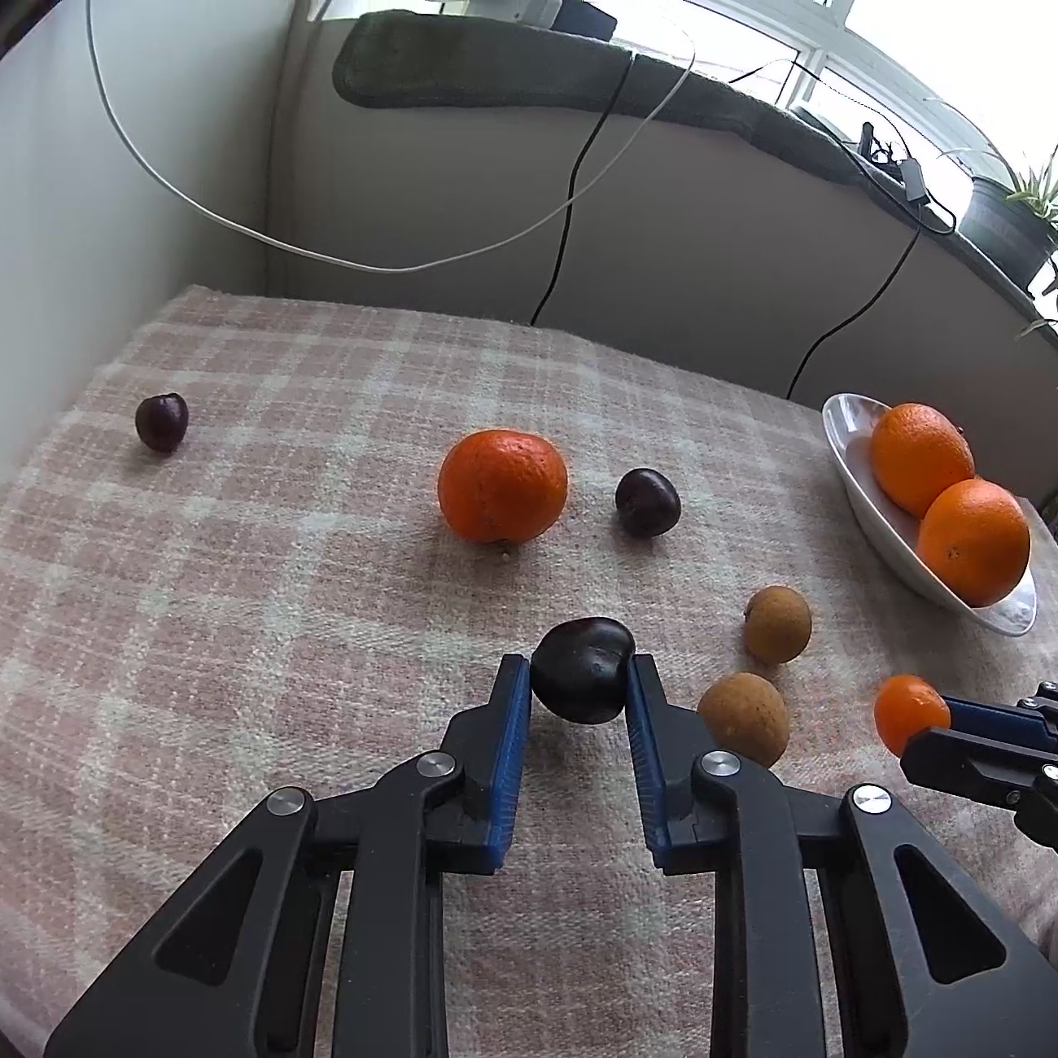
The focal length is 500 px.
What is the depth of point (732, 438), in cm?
25.3
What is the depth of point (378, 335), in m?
0.225
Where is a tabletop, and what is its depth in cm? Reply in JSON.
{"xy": [221, 651], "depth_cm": 11.0}
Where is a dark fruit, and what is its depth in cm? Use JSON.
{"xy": [583, 669], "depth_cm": 11.5}
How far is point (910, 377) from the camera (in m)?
0.437
